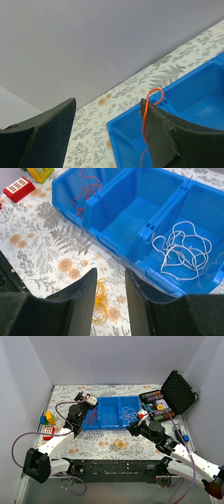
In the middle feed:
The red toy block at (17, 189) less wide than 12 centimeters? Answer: yes
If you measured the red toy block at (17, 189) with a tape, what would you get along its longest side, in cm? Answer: around 10.1 centimeters
